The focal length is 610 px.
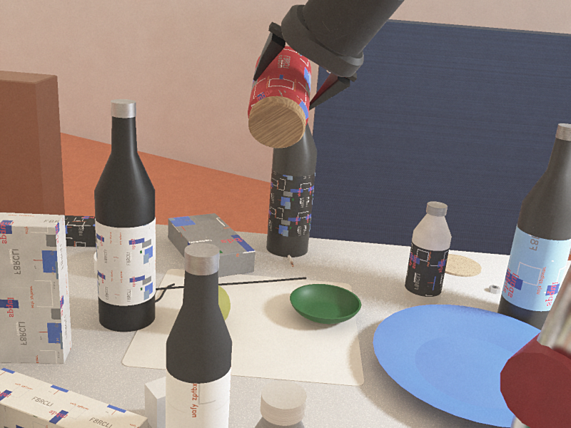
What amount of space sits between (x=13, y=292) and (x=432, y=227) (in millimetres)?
578

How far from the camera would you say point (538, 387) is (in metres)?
0.481

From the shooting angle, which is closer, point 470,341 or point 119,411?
point 119,411

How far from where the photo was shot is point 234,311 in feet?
2.911

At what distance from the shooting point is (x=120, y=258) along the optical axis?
777 mm

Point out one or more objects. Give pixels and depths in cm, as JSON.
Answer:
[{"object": "bottle", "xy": [125, 230], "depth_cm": 76.4}, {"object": "bowl", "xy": [325, 303], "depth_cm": 92.1}, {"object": "box", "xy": [215, 234], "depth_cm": 104.8}]

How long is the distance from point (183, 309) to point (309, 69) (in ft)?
0.988

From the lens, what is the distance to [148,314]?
826mm

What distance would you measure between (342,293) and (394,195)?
1257 mm

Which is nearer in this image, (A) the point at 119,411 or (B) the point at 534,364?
(B) the point at 534,364

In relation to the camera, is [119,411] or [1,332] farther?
[1,332]

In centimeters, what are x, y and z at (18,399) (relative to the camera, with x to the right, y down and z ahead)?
(-27.0, 18.8, 61.7)

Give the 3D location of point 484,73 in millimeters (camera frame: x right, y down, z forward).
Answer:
(642, -453, 1976)

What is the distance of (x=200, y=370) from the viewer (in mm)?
536

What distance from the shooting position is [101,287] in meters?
0.802

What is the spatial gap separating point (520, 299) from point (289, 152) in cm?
42.3

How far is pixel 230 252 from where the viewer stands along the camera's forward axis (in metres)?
0.982

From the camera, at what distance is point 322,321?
2.782ft
